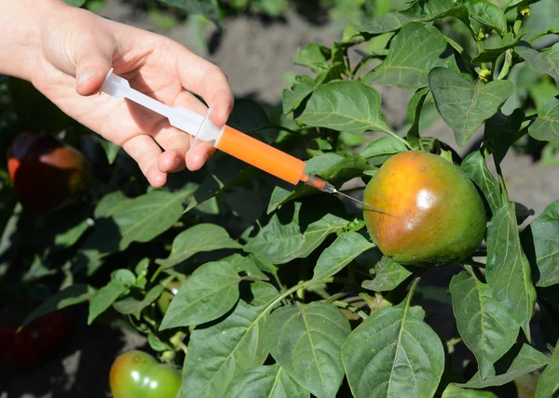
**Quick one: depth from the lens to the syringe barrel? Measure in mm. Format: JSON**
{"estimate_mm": 526}

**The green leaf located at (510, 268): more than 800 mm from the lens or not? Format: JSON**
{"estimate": false}

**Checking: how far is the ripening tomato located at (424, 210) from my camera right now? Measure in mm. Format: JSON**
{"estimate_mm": 501}

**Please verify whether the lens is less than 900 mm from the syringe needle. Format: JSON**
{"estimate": true}

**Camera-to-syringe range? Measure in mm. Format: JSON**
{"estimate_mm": 528}

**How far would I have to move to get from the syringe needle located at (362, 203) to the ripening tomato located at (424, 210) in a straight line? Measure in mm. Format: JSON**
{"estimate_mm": 37}

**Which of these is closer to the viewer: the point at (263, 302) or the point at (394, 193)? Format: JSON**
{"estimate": "point at (394, 193)"}

